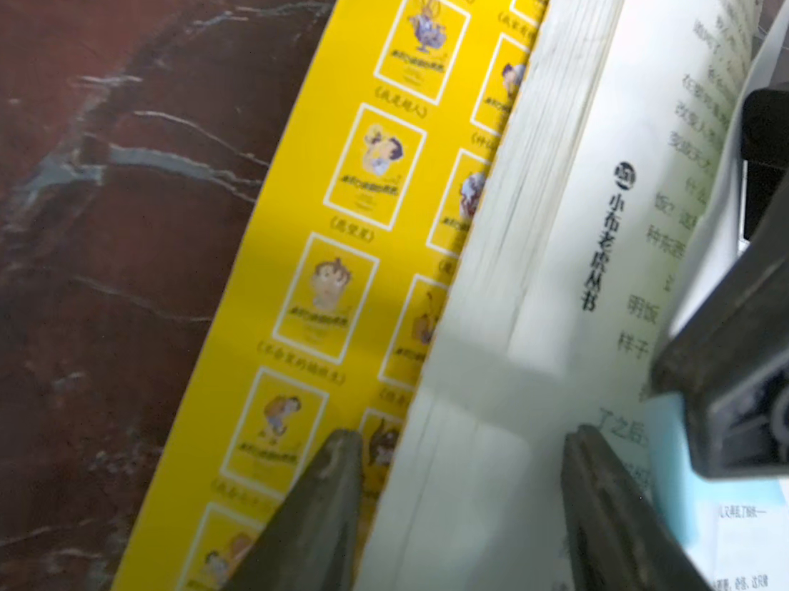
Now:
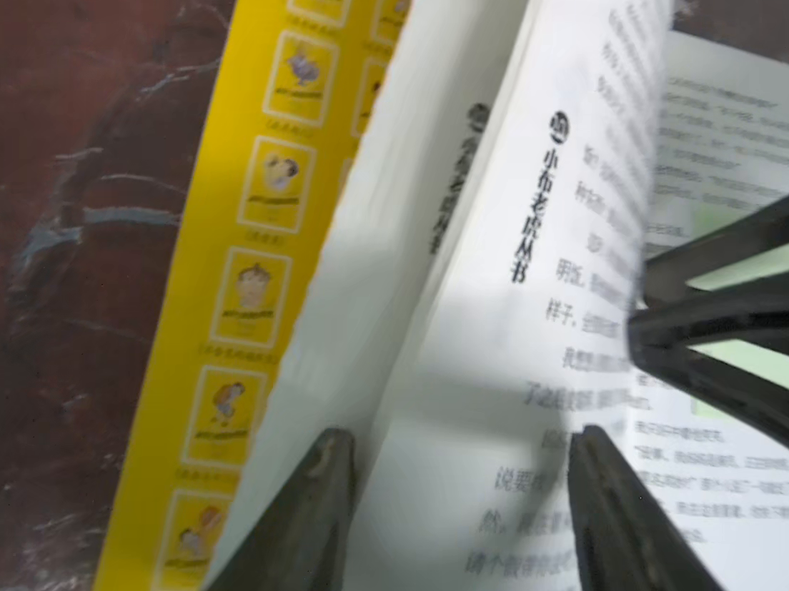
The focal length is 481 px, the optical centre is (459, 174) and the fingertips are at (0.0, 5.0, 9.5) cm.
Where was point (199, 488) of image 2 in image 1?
[233, 508]
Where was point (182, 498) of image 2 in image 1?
[214, 515]
